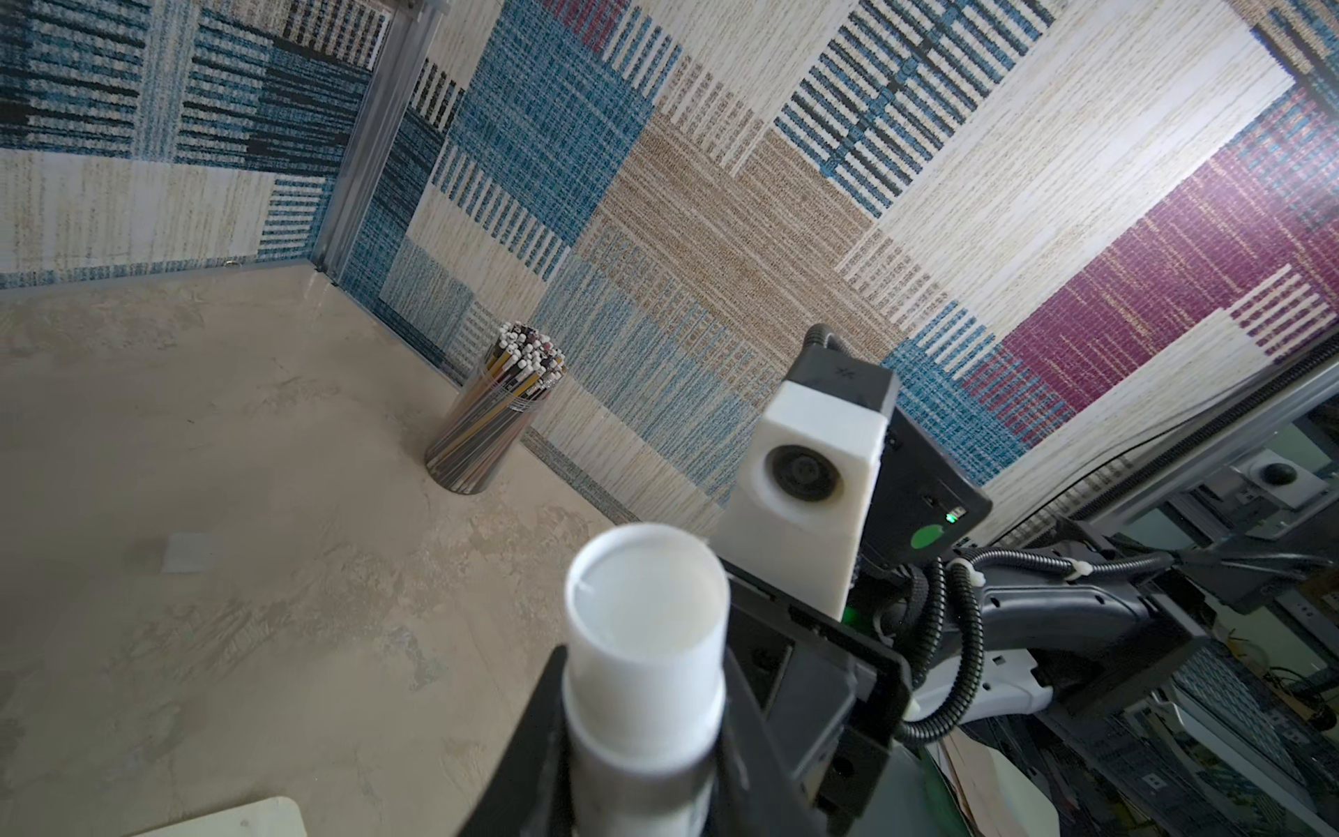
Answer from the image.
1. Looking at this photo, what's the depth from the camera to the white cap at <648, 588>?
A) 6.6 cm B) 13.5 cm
A
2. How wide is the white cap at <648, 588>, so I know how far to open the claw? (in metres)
0.021 m
